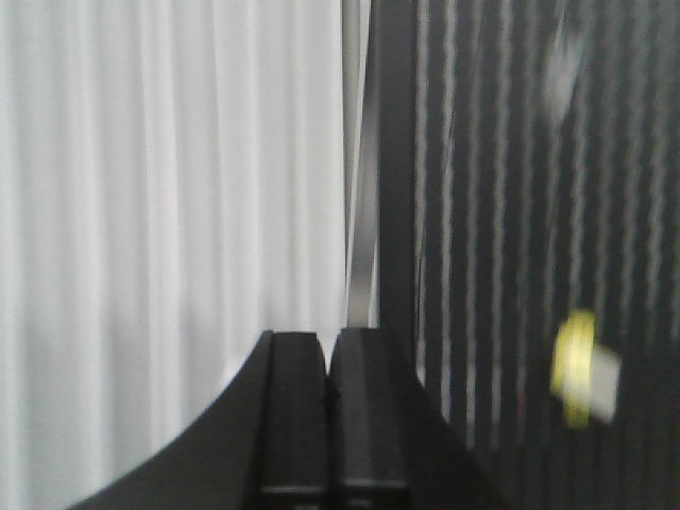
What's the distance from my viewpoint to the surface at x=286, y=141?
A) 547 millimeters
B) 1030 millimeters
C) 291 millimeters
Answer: B
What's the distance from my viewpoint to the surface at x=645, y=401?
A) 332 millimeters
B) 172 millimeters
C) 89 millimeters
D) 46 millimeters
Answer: A
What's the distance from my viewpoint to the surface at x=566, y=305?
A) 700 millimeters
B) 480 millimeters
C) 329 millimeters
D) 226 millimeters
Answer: C
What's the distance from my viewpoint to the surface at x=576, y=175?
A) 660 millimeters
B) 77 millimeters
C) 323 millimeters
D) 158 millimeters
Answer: C
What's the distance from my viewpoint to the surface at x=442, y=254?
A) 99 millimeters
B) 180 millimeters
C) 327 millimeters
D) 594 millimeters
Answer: C
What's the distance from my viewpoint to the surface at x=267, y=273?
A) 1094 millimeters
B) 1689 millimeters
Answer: A
